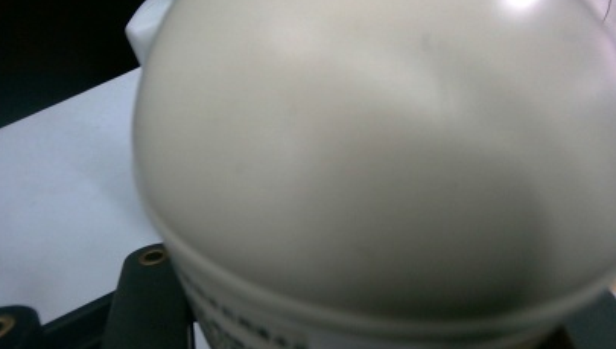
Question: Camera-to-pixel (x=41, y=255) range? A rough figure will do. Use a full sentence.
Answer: Seen from the camera, pixel (x=41, y=255) lies at a depth of 30 centimeters.

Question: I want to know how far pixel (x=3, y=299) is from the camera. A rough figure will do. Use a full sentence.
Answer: Measured from the camera, pixel (x=3, y=299) is 28 centimeters away.

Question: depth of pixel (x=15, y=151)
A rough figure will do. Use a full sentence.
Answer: Pixel (x=15, y=151) is at a depth of 39 centimeters.

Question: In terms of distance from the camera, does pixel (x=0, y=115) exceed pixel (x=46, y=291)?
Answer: yes

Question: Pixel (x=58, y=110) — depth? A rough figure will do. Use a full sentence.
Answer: The depth at pixel (x=58, y=110) is 44 centimeters.

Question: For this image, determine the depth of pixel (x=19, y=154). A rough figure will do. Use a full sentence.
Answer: As far as I can tell, pixel (x=19, y=154) is 39 centimeters from the camera.

